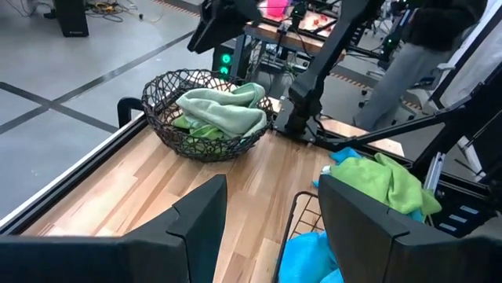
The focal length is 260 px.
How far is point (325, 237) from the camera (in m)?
0.431
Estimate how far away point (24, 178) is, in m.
1.400
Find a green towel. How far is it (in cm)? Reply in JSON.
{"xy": [379, 177], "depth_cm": 58.9}
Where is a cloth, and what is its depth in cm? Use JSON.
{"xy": [222, 115], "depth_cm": 58.0}
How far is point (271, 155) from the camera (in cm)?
67.8
